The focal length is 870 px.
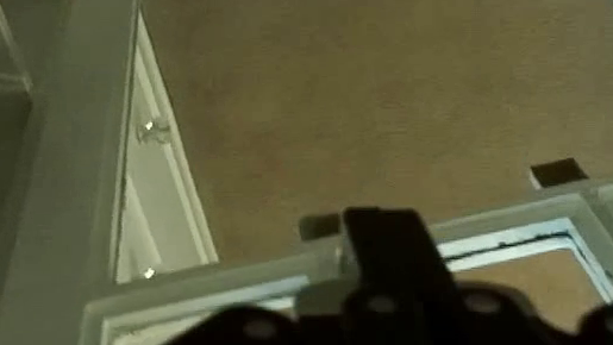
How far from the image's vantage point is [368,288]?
136 millimetres

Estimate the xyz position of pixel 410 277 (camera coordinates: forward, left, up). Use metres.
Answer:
(0.141, -0.016, -0.017)

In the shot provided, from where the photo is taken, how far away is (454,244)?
416 mm

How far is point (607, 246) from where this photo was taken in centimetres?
39.6

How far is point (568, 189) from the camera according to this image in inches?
16.85

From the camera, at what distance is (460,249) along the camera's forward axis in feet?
1.366

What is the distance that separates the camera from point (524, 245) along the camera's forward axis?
1.363ft

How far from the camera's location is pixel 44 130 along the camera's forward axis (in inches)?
23.82

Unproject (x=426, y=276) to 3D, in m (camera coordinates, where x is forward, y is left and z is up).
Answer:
(0.141, -0.019, -0.016)

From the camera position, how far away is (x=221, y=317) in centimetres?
12.3

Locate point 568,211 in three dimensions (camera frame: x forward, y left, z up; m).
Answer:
(0.415, -0.120, -0.018)

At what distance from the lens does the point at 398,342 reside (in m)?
0.119
